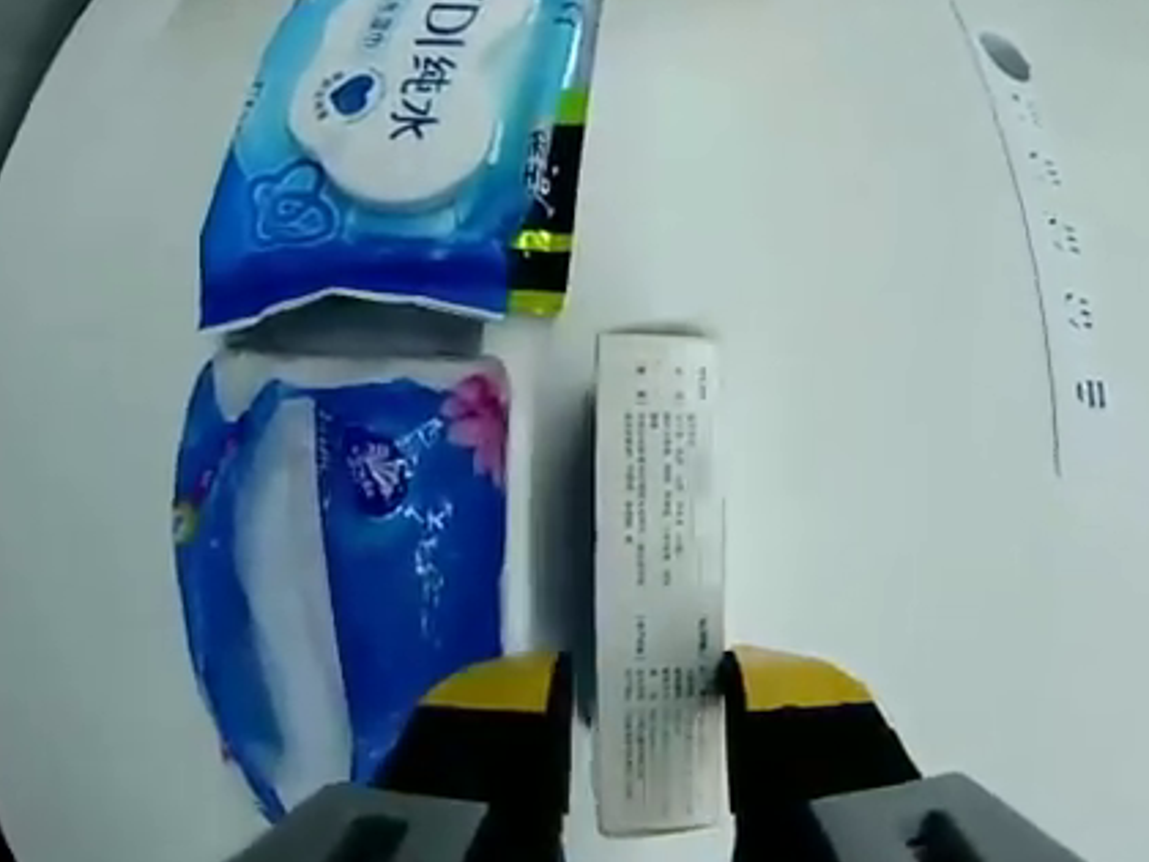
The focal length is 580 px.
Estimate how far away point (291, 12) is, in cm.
15.1
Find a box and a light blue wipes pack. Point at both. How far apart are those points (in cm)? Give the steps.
Box: at (657, 485), depth ≈ 13.0 cm
Light blue wipes pack: at (378, 176), depth ≈ 14.3 cm
Difference across the image ≈ 11.5 cm
Depth difference = 14.3 - 13.0 = 1.3 cm
Distance = √(difference across the image² + depth difference²) = √(11.5² + 1.3²) = 11.6 cm
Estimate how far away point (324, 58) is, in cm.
14.6
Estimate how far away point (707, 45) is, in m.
0.215
